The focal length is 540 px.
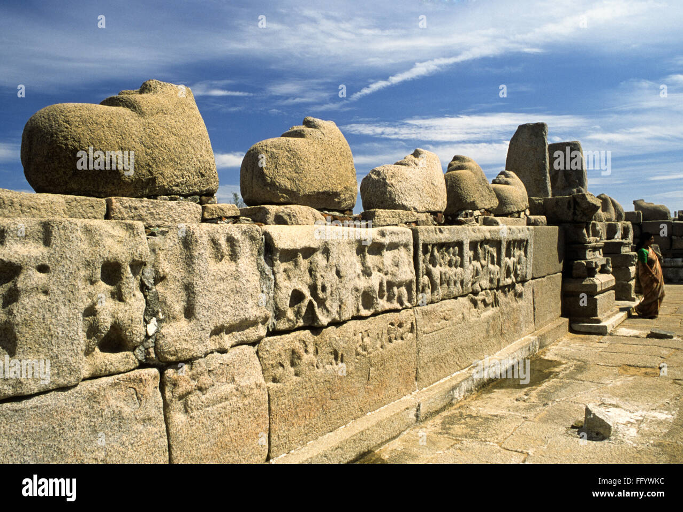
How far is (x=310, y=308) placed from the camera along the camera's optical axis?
319cm

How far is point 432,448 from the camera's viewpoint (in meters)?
3.54

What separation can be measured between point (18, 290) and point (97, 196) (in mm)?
739

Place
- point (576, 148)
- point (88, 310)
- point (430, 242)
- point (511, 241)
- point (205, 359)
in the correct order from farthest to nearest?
point (576, 148), point (511, 241), point (430, 242), point (205, 359), point (88, 310)

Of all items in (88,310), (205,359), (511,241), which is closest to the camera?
(88,310)

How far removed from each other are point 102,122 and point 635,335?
7.41 meters

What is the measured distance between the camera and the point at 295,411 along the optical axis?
119 inches

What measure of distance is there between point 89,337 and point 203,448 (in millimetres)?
778

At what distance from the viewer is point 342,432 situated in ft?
10.9

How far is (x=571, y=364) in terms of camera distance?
5887mm

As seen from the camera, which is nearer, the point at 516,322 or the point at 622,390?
the point at 622,390

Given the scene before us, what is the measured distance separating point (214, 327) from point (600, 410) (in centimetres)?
288

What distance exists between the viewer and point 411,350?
4123 mm

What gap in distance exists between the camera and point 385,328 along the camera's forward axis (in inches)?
151

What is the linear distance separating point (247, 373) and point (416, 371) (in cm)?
181

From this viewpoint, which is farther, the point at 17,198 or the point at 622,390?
the point at 622,390

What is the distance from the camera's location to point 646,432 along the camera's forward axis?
3.78 metres

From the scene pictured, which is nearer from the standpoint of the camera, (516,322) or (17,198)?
(17,198)

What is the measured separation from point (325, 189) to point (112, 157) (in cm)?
148

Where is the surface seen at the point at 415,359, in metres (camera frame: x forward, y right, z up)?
(4.19, 0.58, -0.81)

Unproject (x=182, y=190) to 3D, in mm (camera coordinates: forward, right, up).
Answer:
(2764, -817, 339)

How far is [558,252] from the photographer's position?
25.2 feet

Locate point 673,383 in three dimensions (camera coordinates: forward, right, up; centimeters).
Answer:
(501, 310, -120)
